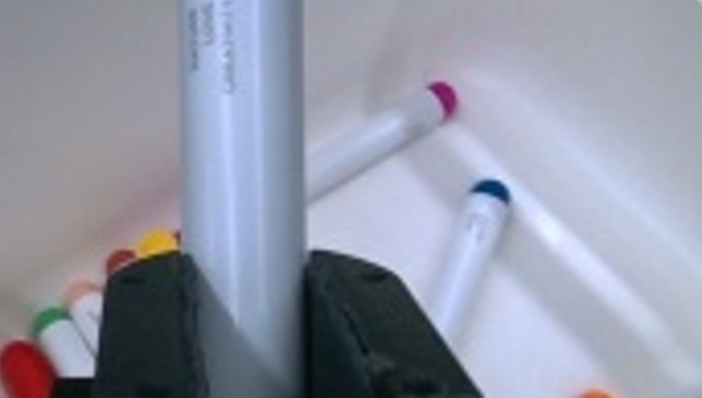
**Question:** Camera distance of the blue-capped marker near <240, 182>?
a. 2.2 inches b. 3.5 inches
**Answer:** b

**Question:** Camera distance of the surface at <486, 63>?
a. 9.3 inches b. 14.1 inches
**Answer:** b

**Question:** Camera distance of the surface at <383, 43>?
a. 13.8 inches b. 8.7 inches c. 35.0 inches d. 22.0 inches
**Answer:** a

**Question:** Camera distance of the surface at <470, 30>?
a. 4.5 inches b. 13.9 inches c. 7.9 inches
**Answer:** b

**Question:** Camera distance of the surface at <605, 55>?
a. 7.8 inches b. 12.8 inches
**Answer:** b

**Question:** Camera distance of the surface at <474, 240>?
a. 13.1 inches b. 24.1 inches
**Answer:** a

